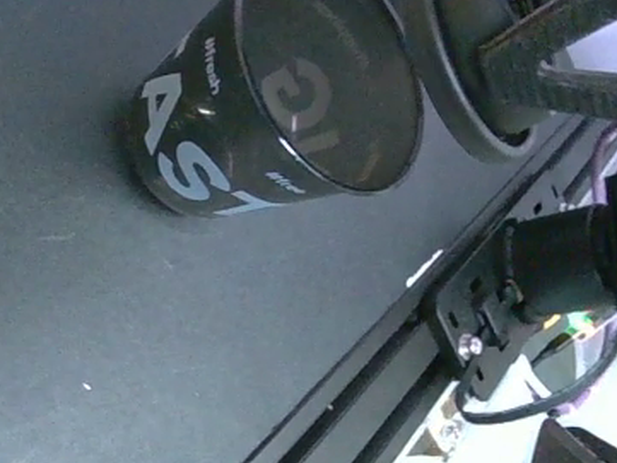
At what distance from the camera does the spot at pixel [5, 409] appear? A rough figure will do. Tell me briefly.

210 millimetres.

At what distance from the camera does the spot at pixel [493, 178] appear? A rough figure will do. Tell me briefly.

472 millimetres.

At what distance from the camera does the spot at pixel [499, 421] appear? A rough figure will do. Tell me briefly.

338 millimetres.

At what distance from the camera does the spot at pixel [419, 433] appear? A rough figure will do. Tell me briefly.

352 millimetres.

